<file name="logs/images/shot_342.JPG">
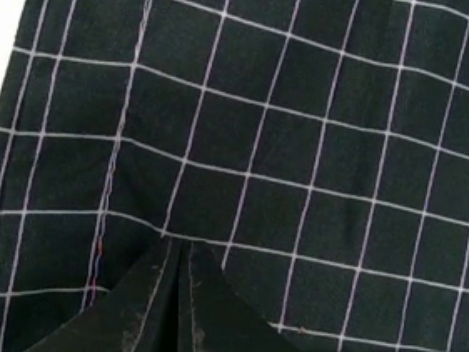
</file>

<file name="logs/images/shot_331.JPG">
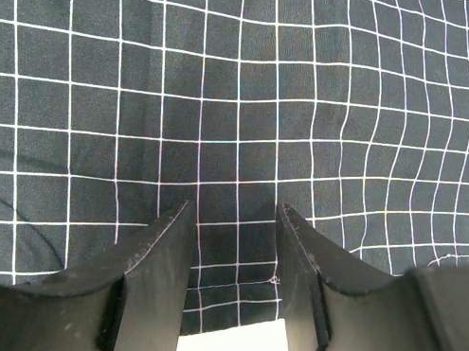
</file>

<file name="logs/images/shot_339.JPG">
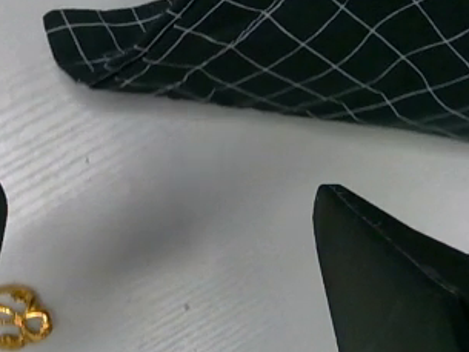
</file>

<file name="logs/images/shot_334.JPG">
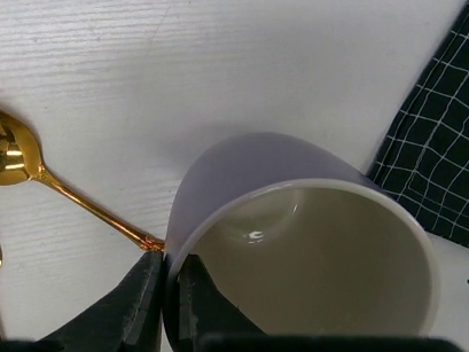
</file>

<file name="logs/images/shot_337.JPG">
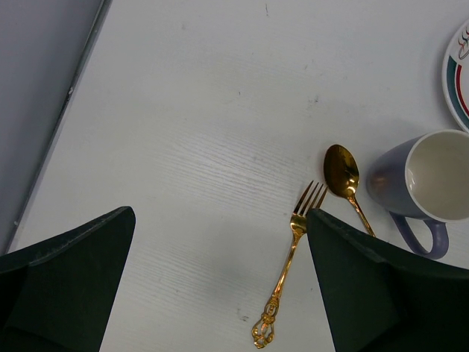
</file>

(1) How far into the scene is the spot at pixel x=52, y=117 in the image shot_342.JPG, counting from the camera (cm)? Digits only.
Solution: 12.9
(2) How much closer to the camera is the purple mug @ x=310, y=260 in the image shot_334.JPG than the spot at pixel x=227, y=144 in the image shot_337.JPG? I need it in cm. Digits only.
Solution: 15.8
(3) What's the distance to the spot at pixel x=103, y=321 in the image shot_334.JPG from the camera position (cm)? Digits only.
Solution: 8.2
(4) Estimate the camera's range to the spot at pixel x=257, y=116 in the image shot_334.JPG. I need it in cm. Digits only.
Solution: 27.1
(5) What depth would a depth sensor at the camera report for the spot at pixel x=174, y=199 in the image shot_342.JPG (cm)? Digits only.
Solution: 14.2
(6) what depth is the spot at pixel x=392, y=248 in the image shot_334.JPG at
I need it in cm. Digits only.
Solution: 15.0
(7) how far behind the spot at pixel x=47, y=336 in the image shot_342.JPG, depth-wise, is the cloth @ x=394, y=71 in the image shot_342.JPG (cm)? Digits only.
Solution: 6.9
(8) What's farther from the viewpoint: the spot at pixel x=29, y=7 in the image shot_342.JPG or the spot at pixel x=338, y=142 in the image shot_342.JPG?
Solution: spot at pixel x=338, y=142 in the image shot_342.JPG
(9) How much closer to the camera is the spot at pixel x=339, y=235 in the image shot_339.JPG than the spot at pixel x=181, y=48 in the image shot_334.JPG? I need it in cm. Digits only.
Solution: 12.0
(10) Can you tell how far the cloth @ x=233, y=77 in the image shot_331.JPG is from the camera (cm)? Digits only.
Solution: 15.0
